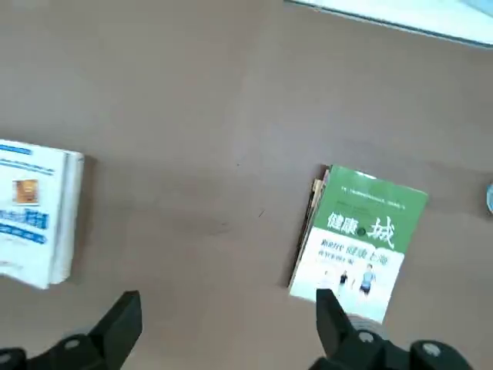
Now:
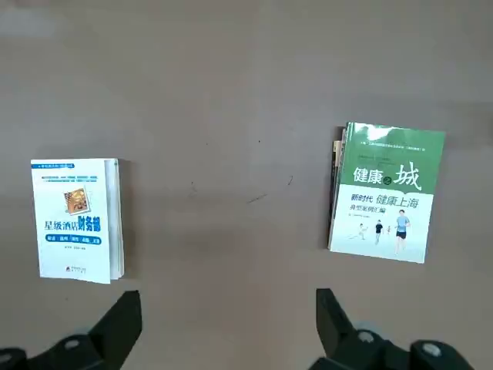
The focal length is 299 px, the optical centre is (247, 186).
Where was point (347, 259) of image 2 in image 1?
[305, 303]
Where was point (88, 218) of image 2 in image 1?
[36, 213]
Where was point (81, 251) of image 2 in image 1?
[21, 247]
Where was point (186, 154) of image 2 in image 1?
[158, 164]
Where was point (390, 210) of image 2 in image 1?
[358, 262]
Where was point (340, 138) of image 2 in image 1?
[321, 178]
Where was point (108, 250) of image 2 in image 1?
[52, 251]
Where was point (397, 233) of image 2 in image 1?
[361, 288]
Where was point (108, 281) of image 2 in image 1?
[45, 285]
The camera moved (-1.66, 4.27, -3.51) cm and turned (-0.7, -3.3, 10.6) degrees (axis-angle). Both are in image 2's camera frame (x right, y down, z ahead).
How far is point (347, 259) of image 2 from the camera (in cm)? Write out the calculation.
Match in image 1: (305, 303)
Lens distortion: small
Corrected for the turn = (305, 303) rotated by (0.7, 3.3, -10.6) degrees = (343, 286)
Shift in y = 286 − 259 = 27 px
Pixels from centre = 286 − 186 = 100 px
Depth = (focal length × move down − pixels from centre × move ahead) / shift = (299 × 4.27 − 100 × (-3.51)) / 27 = (1276.73 − (-351)) / 27 = 1627.73 / 27 = 60.3 cm
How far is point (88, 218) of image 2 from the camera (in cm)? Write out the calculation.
Match in image 1: (36, 213)
Lens distortion: small
Corrected for the turn = (36, 213) rotated by (0.7, 3.3, -10.6) degrees = (69, 244)
Shift in y = 244 − 218 = 26 px
Pixels from centre = 244 − 186 = 58 px
Depth = (focal length × move down − pixels from centre × move ahead) / shift = (299 × 4.27 − 58 × (-3.51)) / 26 = (1276.73 − (-203.58)) / 26 = 1480.31 / 26 = 56.9 cm
